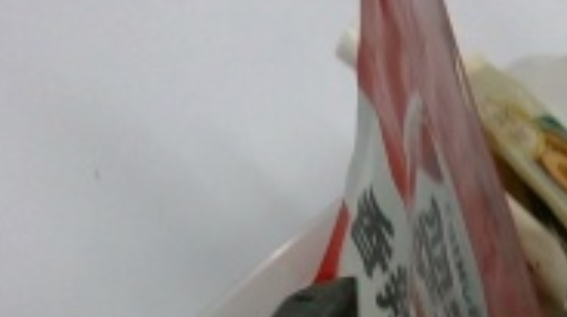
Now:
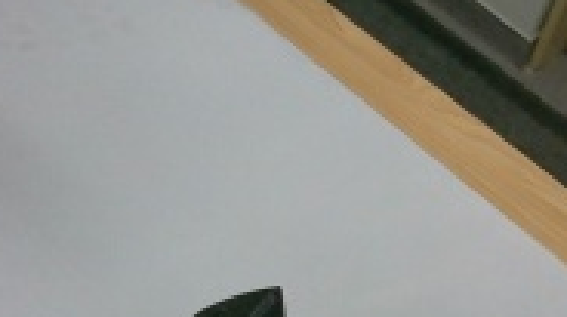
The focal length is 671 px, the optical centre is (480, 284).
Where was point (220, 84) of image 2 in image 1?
out of view
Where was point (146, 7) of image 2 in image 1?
out of view
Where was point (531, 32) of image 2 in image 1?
out of view
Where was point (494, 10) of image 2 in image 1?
out of view
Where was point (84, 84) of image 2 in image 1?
out of view
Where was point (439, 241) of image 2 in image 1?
out of view
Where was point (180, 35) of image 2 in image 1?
out of view
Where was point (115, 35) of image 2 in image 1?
out of view
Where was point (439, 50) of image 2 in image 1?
out of view
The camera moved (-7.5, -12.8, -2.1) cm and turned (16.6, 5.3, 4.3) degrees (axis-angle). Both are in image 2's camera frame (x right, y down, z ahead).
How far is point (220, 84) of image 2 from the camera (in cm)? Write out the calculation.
In image 1: out of view, so can't triangulate
Depth by eye ≈ 49.1 cm
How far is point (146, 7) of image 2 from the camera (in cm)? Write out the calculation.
In image 1: out of view, so can't triangulate
Depth by eye ≈ 51.3 cm
